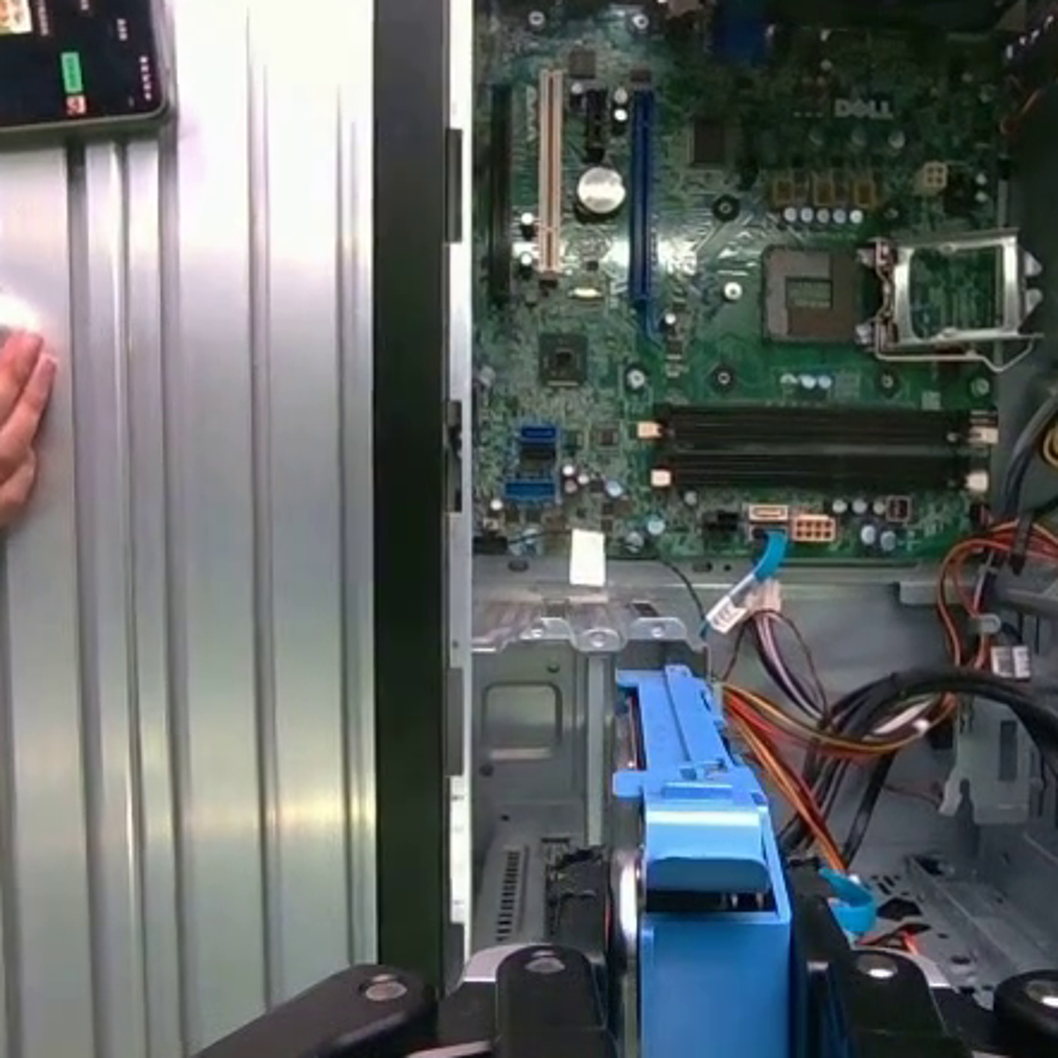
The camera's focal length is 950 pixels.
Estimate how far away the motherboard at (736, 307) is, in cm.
41.4
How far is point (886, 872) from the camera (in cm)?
44.5
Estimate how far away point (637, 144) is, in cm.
41.2
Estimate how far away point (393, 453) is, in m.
0.262
